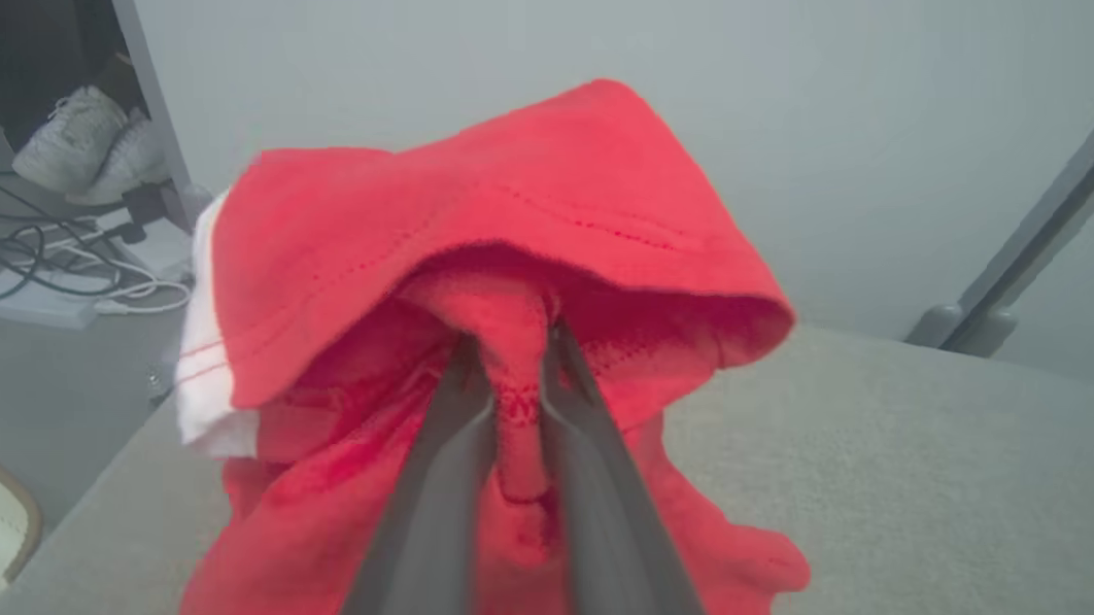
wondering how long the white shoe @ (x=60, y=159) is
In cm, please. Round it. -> 21
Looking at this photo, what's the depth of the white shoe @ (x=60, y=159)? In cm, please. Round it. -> 86
